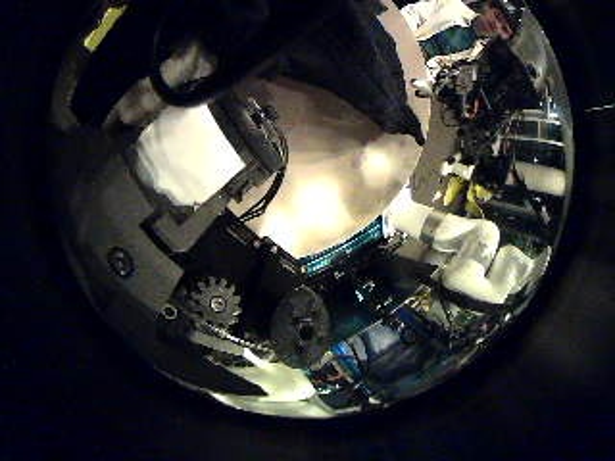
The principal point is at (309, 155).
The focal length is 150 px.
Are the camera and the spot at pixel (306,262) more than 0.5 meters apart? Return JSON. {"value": false}
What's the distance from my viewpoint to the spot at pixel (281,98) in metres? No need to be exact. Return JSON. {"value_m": 0.22}
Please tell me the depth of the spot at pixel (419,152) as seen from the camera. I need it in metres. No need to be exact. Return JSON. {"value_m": 0.33}
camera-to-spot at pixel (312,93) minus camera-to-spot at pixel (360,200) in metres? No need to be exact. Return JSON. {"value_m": -0.05}
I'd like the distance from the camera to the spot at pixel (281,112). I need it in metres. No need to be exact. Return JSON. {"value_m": 0.22}
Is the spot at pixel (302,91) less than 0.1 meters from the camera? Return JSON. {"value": false}
